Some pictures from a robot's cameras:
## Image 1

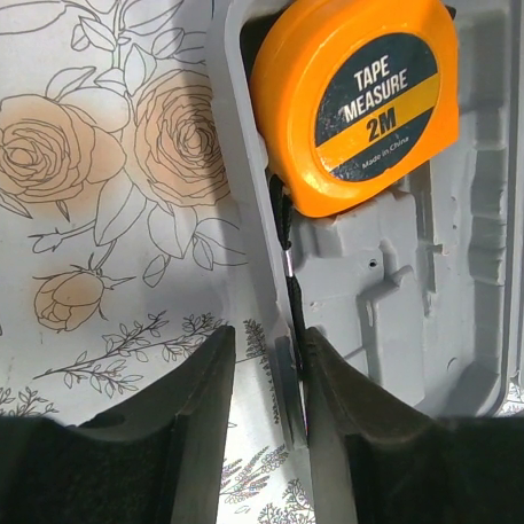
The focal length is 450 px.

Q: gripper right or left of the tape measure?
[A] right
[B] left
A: B
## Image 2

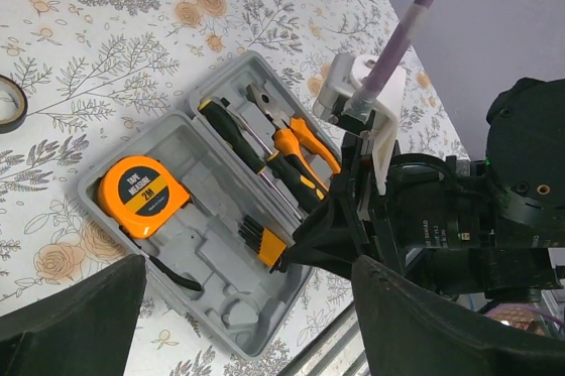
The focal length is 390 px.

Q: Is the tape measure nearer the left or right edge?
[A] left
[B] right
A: A
